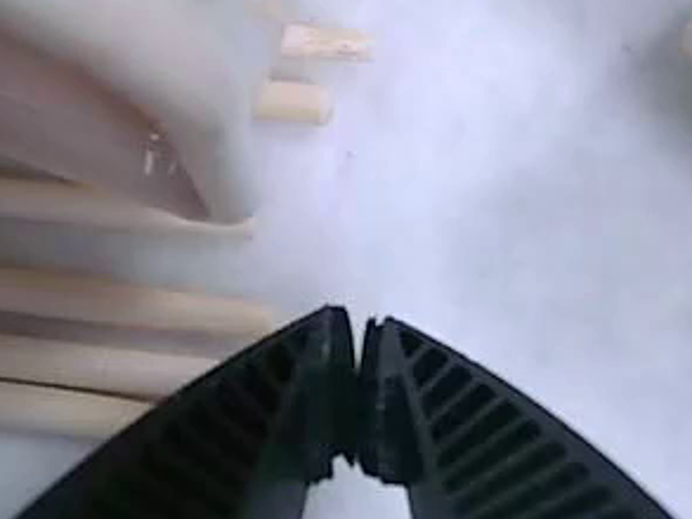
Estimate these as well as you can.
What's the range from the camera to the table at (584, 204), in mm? 158 millimetres
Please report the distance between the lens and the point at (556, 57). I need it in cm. 15.8 centimetres
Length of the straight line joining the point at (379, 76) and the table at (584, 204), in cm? 3.6 centimetres
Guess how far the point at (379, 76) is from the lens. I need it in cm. 15.7 centimetres
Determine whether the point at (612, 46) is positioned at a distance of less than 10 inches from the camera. yes
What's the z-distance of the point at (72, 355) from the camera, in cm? 14.8 centimetres
